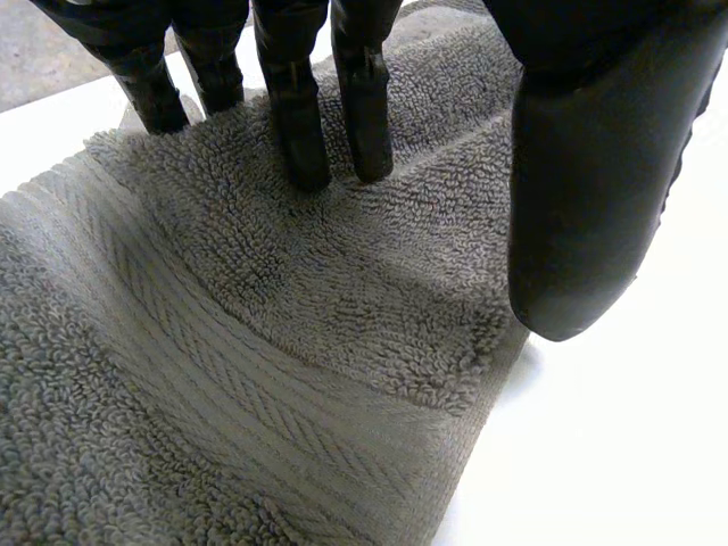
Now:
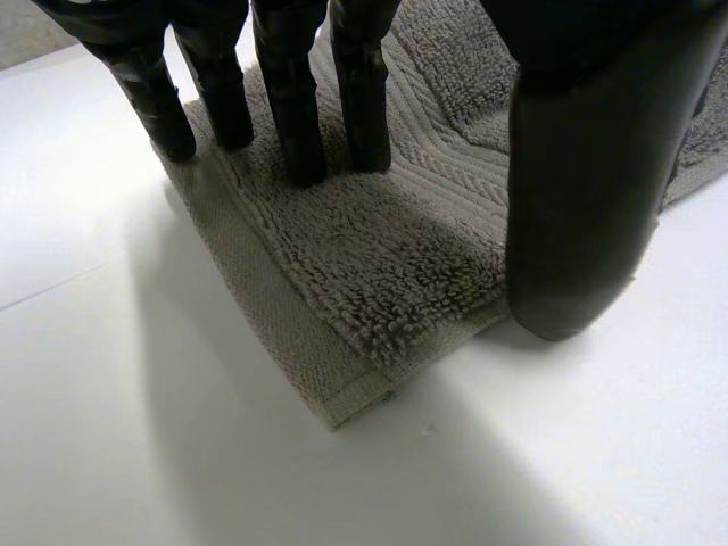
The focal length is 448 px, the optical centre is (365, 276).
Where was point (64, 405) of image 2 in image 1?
out of view
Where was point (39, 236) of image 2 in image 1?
out of view
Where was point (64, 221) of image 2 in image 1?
out of view
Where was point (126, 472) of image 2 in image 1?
out of view
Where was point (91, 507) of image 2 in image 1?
out of view
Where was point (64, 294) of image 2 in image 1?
out of view
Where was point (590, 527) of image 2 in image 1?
out of view
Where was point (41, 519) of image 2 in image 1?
out of view
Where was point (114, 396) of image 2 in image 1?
out of view
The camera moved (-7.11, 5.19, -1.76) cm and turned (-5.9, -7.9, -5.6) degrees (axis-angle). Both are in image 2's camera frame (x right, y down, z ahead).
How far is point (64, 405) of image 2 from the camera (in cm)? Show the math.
Same point in image 1: out of view, so can't triangulate
Depth ≈ 13.4 cm
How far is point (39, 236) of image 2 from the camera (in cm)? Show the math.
Same point in image 1: out of view, so can't triangulate
Depth ≈ 19.2 cm
